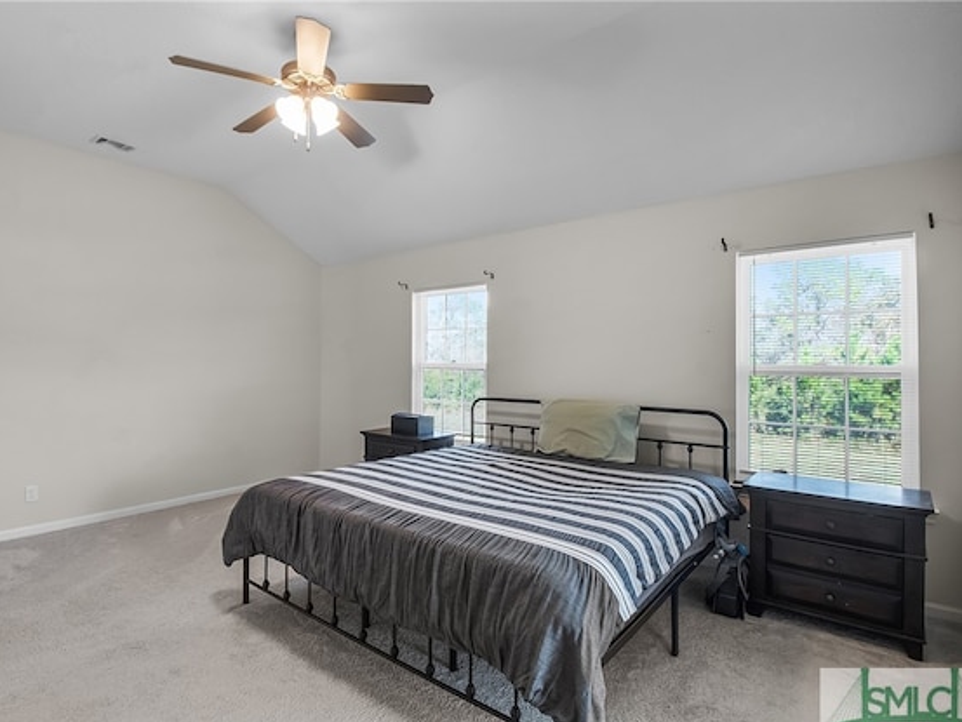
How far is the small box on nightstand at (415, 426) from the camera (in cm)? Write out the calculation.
Endpoints: (390, 424), (435, 427)
Real span: about 35.9 cm
Apparent span = sqrt((435 - 390)^2 + (427 - 424)^2) = 45 px
Focal length: about 520 px
Depth = focal length * real span / apparent span = 520 * 35.9 / 45 = 414.8 cm
